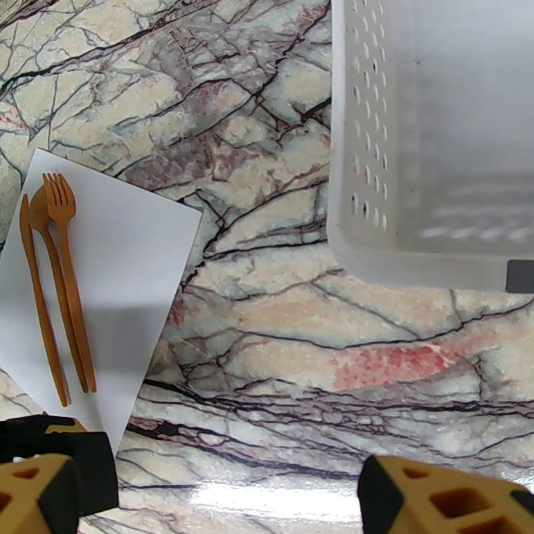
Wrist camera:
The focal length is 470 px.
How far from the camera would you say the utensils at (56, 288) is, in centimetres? Close to 35.1 centimetres.
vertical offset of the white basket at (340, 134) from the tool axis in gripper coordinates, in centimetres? Move the gripper 3.6 centimetres up.
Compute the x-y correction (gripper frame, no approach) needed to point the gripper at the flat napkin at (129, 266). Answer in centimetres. Go 6.7 centimetres to the left and 9.0 centimetres down.
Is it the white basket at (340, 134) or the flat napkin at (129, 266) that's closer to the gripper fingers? Closer one's the white basket.
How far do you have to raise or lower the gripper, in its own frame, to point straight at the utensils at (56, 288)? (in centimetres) The gripper's vertical error to the utensils at (56, 288), expressed in its own frame, is 12.7 centimetres down.
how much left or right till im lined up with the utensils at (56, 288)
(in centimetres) 13.5 centimetres to the left, roughly.
